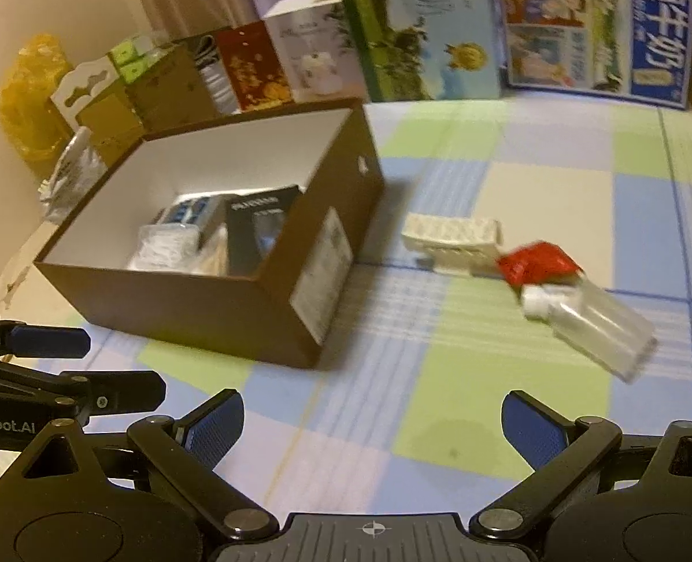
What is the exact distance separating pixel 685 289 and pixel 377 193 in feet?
1.075

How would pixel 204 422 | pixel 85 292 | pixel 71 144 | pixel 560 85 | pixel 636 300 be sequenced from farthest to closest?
1. pixel 71 144
2. pixel 560 85
3. pixel 85 292
4. pixel 636 300
5. pixel 204 422

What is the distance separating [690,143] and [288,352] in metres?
0.538

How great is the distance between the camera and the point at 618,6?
38.8 cm

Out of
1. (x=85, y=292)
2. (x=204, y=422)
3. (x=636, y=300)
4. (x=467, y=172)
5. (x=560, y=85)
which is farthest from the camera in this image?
(x=560, y=85)

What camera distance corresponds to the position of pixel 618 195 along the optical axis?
382 millimetres

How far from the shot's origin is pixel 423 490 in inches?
10.45

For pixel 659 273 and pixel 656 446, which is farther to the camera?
pixel 659 273

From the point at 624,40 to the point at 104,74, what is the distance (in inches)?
61.57

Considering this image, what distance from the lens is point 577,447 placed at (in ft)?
0.239

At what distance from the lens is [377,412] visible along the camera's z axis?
1.036ft

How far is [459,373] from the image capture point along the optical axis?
31.8 cm

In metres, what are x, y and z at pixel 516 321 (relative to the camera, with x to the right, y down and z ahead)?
(0.138, 0.033, 0.331)

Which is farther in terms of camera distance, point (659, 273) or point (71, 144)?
point (71, 144)

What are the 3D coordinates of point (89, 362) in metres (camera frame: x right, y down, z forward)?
(-0.303, 0.093, 0.440)

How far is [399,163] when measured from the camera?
51.3 cm

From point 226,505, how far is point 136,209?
574 millimetres

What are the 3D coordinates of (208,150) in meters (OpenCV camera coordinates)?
(-0.179, -0.170, 0.525)

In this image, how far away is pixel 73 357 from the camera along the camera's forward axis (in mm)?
232

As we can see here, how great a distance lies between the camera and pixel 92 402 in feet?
0.500

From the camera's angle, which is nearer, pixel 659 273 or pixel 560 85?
pixel 659 273

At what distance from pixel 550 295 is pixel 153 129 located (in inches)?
47.44

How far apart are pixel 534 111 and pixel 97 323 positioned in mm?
633
